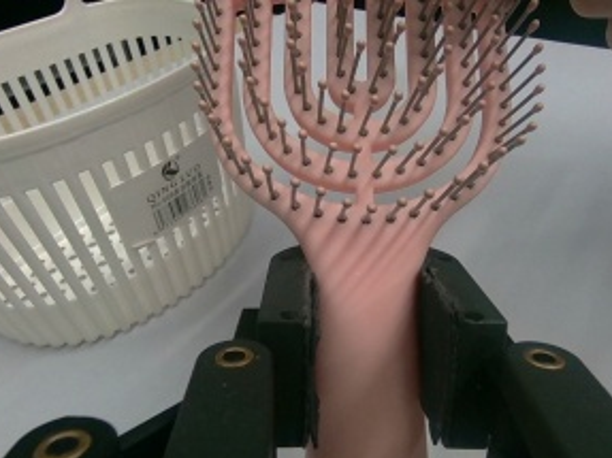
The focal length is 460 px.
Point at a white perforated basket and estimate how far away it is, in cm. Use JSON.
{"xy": [52, 194], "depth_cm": 15.0}
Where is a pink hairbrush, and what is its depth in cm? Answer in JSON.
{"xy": [346, 173], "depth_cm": 8.5}
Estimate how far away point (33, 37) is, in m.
0.22
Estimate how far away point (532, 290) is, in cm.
21.9
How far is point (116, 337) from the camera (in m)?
0.21
